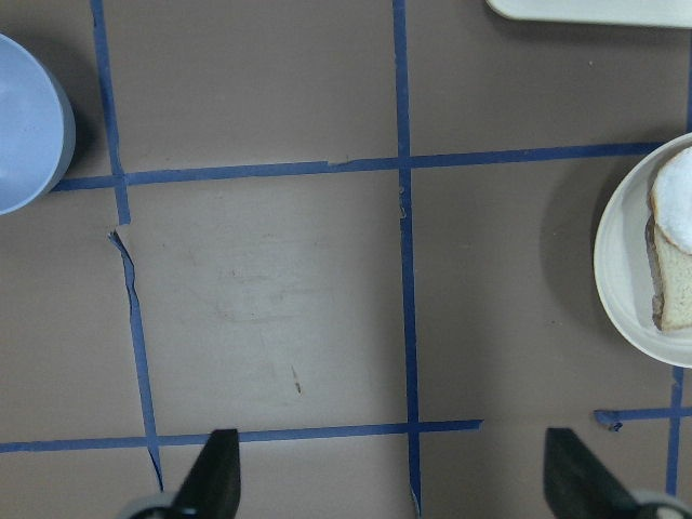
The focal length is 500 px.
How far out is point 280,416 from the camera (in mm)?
457

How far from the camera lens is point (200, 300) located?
17.28 inches

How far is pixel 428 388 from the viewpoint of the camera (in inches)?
17.85

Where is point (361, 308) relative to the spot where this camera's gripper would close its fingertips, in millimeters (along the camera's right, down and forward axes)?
(-1, -16, 281)

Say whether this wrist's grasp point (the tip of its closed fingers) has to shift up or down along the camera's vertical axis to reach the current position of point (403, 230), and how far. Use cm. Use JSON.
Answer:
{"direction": "up", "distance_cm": 8.4}

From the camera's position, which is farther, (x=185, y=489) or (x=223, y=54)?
(x=223, y=54)

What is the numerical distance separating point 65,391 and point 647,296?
0.521 m

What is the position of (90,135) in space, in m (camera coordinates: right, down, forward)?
(-0.215, -0.105, 0.416)

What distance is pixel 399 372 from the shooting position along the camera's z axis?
1.479 feet

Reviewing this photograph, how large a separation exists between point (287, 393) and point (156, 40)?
317 mm

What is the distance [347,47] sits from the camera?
0.405 meters

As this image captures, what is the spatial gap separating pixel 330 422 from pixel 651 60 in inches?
16.19

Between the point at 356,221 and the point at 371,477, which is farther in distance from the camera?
the point at 371,477

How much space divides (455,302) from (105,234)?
0.308 m

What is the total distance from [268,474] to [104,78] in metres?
0.374

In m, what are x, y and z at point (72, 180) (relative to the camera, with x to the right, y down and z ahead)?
(-0.232, -0.069, 0.421)

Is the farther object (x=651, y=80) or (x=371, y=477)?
(x=371, y=477)

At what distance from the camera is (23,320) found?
0.441m

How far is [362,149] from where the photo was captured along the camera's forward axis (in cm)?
41.8

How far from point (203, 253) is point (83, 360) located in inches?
5.82

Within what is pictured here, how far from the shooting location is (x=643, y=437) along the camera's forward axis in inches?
18.17

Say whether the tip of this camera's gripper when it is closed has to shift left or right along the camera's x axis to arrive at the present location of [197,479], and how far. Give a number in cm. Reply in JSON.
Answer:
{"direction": "left", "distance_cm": 4.8}

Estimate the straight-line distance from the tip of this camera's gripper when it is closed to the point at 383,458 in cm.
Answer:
33.0

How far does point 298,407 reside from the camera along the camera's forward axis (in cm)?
45.6

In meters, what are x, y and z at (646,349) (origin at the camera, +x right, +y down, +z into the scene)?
(0.248, 0.074, 0.418)
